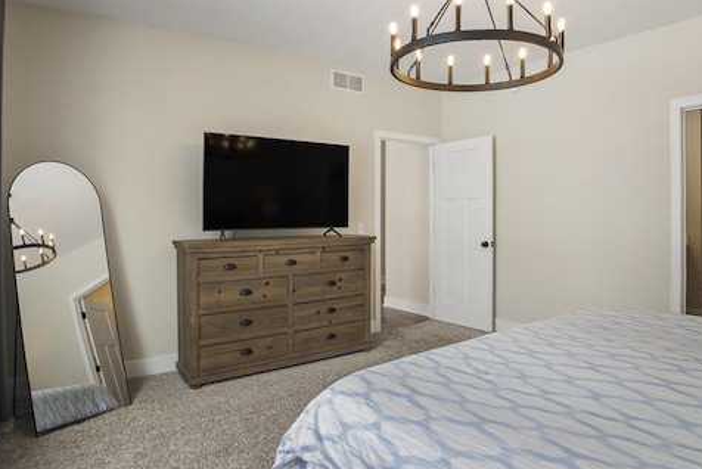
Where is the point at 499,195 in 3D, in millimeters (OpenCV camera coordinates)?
(1526, -402, 4734)

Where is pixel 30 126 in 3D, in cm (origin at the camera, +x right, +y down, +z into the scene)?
(-216, -74, 340)

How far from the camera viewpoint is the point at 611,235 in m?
3.84

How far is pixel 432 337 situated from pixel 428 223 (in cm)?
159

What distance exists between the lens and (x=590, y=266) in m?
3.99

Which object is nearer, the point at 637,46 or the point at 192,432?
the point at 192,432

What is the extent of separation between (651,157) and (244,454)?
355 centimetres

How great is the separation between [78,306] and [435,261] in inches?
136

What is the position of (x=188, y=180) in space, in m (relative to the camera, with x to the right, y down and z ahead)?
(-1.29, -0.44, 3.91)

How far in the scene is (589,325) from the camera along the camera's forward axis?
7.57 ft

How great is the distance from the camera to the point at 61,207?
3.25 metres

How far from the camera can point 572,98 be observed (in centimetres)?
407

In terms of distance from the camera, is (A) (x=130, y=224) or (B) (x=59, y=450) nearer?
(B) (x=59, y=450)

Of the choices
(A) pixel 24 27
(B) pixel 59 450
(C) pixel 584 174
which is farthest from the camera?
(C) pixel 584 174

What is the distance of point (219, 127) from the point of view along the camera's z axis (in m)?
4.00

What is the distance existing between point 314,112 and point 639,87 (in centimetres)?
279

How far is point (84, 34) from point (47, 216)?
136 cm

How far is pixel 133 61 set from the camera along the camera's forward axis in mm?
3691

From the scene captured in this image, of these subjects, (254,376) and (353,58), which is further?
(353,58)

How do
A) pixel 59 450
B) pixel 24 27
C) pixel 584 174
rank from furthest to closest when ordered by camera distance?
1. pixel 584 174
2. pixel 24 27
3. pixel 59 450

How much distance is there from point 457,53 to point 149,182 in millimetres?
2808

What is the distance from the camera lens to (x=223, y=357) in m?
3.55

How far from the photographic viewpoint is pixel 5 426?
292 centimetres
